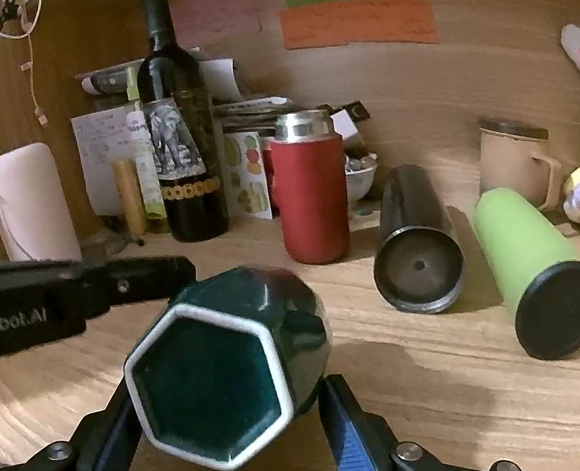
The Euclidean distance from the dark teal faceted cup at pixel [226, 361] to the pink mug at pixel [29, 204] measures 31.7 centimeters.
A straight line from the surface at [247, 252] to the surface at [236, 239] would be 3.8 centimeters long.
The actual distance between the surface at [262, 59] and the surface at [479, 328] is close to 44.4 centimeters.
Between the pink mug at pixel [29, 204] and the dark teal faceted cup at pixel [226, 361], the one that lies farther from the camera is the pink mug.
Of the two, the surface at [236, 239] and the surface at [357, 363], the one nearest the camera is the surface at [357, 363].
